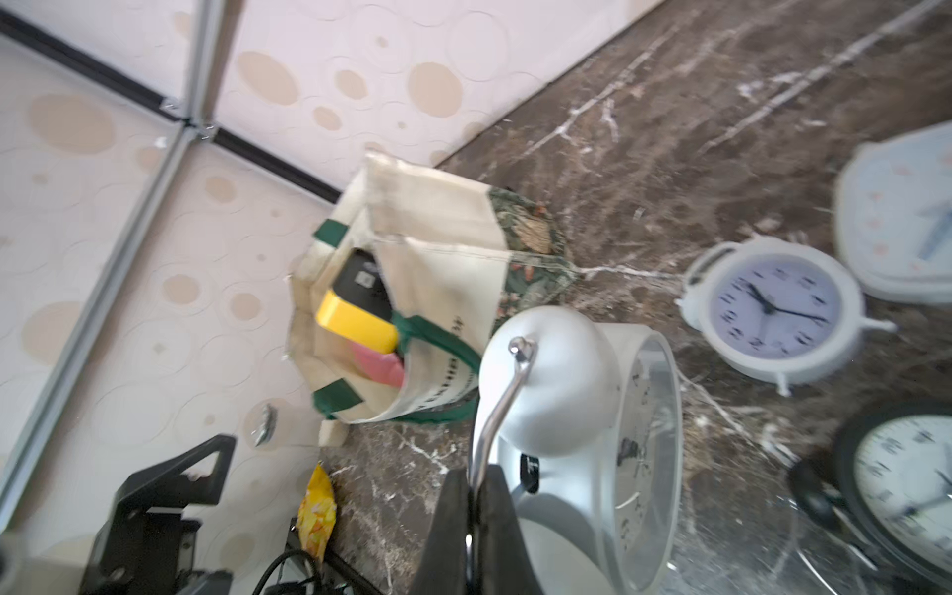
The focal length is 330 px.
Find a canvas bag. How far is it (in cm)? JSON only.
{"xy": [467, 246], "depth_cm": 33.6}
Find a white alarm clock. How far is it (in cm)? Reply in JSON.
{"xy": [771, 300], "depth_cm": 23.8}
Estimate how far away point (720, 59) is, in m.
0.344
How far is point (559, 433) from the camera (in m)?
0.101
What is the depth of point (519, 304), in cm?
38.0
